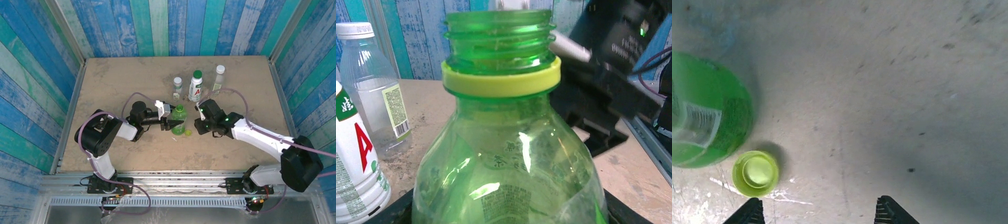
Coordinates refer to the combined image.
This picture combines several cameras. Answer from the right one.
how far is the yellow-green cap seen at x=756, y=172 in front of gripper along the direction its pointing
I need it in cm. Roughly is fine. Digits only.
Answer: 7
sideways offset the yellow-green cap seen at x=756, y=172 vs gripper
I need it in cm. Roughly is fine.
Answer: left: 4
